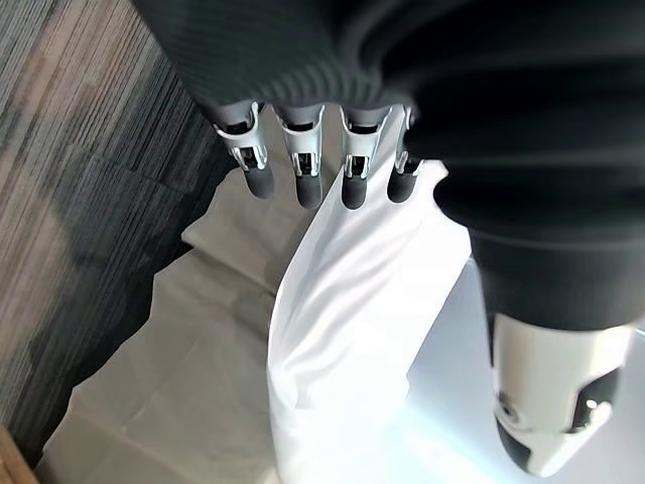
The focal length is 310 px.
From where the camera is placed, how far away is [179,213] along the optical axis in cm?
67.4

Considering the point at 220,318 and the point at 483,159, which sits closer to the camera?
the point at 483,159

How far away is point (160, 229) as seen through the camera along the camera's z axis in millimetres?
658

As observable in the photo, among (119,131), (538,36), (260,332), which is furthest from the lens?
(119,131)

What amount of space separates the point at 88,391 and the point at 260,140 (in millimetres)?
580

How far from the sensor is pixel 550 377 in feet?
0.213

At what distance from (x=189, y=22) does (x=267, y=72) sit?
0.65 inches

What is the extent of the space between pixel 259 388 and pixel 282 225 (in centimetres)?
23.5

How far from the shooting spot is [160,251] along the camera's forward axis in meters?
0.678

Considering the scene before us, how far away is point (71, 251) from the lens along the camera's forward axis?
557 millimetres

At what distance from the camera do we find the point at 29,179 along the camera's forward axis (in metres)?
0.477

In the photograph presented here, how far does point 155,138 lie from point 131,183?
0.093 meters

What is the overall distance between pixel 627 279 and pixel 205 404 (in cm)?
51.3

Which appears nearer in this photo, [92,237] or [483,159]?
[483,159]

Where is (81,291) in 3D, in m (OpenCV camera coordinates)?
(-0.468, 0.060, 0.596)

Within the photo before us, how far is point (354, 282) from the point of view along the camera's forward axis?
381 millimetres

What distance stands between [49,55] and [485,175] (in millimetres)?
625

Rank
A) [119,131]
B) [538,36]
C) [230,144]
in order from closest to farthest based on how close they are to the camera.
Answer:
[538,36], [230,144], [119,131]

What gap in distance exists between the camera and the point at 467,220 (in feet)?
0.208

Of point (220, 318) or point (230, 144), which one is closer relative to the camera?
point (230, 144)

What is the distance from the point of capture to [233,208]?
47.4 centimetres

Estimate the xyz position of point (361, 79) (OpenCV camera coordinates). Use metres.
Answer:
(0.007, -0.038, 0.066)

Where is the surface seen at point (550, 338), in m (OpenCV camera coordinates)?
(0.043, 0.015, 0.061)
